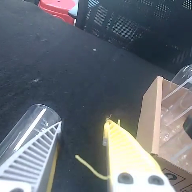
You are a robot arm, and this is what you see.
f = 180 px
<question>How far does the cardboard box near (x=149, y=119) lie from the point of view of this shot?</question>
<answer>0.232 m</answer>
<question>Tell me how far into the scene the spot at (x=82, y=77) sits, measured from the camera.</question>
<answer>0.295 m</answer>
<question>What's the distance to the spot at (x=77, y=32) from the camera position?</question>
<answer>0.386 m</answer>
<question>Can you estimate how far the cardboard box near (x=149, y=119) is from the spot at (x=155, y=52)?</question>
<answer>0.372 m</answer>
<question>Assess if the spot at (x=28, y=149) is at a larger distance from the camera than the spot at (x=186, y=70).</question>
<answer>no</answer>
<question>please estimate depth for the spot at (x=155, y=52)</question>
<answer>0.550 m</answer>
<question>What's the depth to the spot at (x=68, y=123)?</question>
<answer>0.228 m</answer>
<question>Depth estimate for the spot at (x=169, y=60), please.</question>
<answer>0.556 m</answer>
